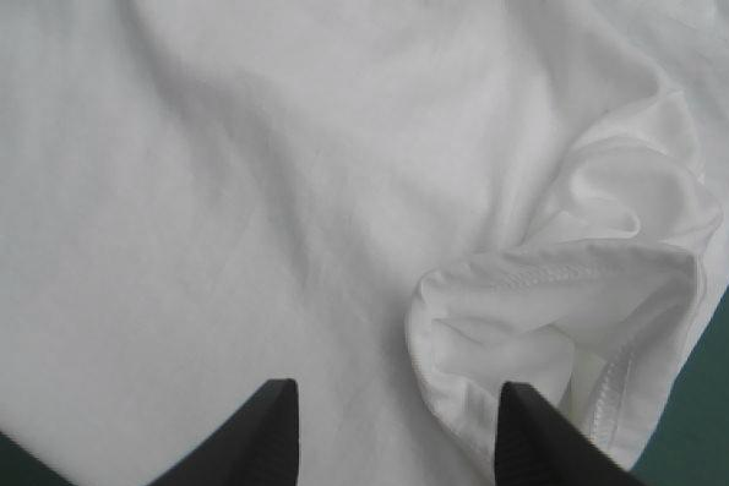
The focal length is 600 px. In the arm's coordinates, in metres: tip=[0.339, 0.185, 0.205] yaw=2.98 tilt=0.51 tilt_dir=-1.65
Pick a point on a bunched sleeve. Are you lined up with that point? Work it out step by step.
Bunched sleeve: at (551, 318)
Where the gripper would land: (406, 390)
Error right in the image ≈ 0.054 m
Error up in the image ≈ 0.028 m
Image right, in the arm's axes = (cos(yaw), sin(yaw)) = (cos(2.98), sin(2.98)) = (-0.987, 0.161)
Image up, in the arm's axes = (-sin(yaw), cos(yaw)) = (-0.161, -0.987)
Move = error right × image right + error up × image up = 0.054 × (-0.987, 0.161) + 0.028 × (-0.161, -0.987) = (-0.058, -0.019) m
Goal = tip + move = (0.339, 0.185) + (-0.058, -0.019) = (0.281, 0.166) m
Distance to move = √((-0.058)² + (-0.019)²) = 0.061 m
Lined up (within 0.02 m)? 0.061 ≥ 0.02, so no
